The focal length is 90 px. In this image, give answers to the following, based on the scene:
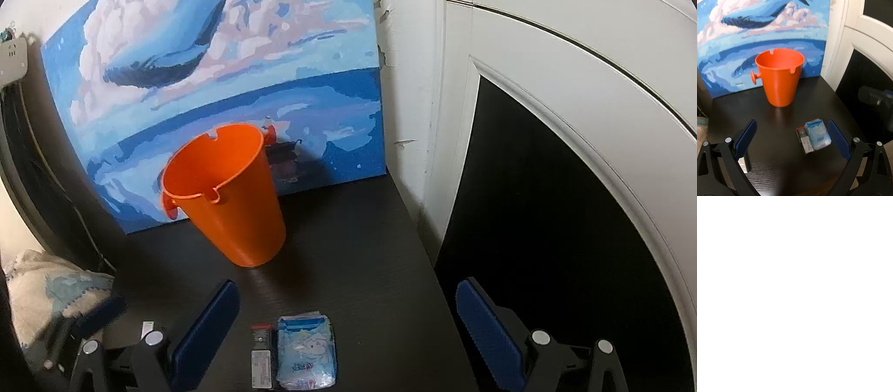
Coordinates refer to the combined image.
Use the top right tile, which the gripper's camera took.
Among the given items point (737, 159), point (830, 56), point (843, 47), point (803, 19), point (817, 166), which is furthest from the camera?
point (830, 56)

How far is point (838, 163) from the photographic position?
17.9cm

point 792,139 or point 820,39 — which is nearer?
point 792,139

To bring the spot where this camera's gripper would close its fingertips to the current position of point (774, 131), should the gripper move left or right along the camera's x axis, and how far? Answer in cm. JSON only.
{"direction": "left", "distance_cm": 5.2}

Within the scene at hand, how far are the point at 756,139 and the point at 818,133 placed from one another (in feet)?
0.53

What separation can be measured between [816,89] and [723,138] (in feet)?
1.20

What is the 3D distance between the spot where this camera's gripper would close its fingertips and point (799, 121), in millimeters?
134

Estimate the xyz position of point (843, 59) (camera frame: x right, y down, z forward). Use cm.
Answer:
(22.7, -17.6, 35.7)

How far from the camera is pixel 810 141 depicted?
0.21 metres

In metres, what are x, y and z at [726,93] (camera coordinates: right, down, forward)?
(-0.265, -0.018, 0.288)

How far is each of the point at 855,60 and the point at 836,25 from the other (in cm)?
17.7

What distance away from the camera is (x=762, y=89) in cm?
32.9

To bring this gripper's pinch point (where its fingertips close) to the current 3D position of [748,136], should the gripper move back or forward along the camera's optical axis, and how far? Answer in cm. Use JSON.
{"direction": "back", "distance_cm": 4.8}

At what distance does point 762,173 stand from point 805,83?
340 mm

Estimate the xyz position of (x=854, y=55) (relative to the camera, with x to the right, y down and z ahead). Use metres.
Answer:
(0.247, -0.174, 0.297)

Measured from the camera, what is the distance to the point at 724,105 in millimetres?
263

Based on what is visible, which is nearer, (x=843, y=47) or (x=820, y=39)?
(x=820, y=39)

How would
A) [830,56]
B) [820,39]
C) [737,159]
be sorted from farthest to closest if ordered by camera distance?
[830,56]
[820,39]
[737,159]

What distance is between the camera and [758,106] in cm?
27.8

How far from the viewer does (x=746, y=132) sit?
78 millimetres

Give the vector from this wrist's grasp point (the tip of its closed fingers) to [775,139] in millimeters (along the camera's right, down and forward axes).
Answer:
(-46, 74, 88)

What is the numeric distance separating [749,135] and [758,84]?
27.2 cm

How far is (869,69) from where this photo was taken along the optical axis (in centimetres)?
25.0

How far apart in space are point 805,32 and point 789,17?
0.08 metres

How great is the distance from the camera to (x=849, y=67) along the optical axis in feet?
1.14

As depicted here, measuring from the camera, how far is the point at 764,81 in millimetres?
212

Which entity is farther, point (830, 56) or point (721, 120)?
point (830, 56)
